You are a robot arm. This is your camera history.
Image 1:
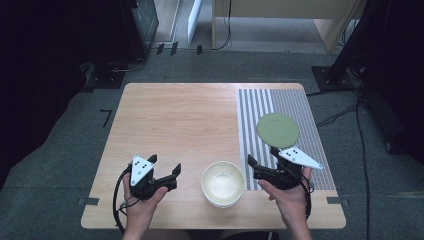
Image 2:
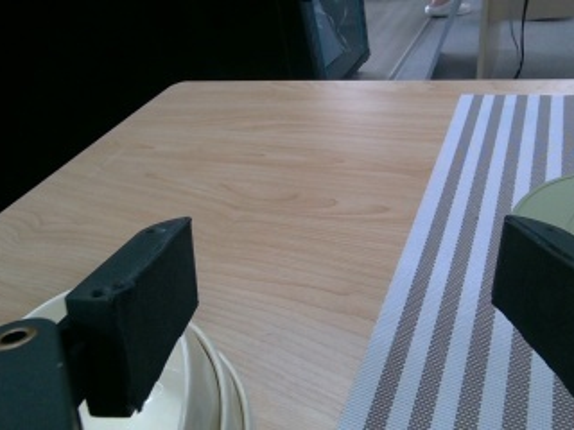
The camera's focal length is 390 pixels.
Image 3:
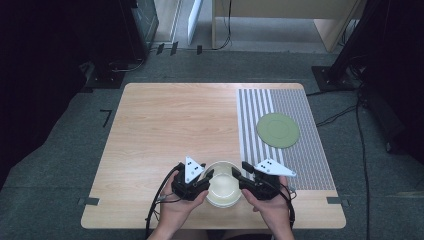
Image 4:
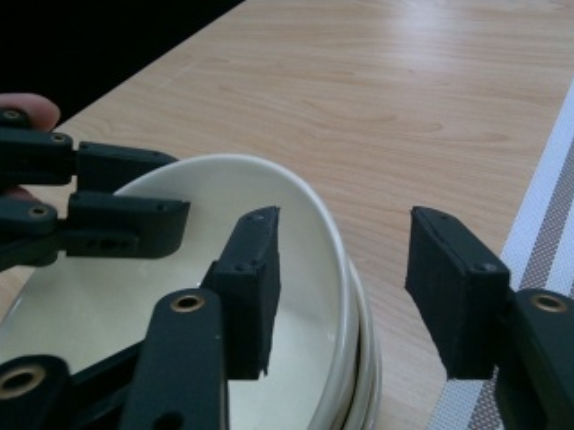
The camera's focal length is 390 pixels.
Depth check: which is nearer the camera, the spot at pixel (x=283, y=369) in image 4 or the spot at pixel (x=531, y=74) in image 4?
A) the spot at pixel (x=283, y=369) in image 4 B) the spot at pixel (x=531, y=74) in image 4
A
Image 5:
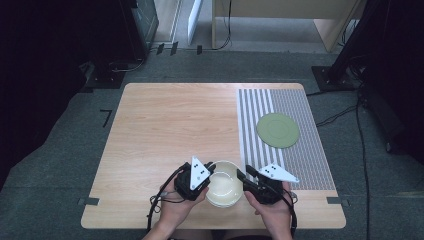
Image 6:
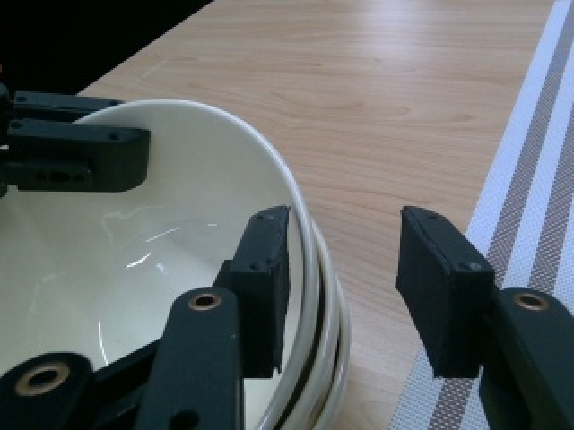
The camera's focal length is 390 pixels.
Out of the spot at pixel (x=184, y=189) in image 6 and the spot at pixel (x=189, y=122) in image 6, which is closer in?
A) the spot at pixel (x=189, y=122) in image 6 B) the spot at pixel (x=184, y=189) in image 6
A
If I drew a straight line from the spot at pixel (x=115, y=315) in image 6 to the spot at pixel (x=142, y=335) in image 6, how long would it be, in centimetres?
1.5 cm
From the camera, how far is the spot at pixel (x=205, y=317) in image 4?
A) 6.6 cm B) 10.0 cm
A
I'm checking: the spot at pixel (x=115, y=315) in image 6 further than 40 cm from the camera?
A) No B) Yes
A
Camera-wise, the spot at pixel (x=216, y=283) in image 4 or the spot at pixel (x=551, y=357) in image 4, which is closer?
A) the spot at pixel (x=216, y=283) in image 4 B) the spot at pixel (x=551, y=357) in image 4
B
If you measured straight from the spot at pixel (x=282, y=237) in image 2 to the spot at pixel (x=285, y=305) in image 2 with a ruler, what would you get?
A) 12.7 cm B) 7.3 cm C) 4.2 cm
B
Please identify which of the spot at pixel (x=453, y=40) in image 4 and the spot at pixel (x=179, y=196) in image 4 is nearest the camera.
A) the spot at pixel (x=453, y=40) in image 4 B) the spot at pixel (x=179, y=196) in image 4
B
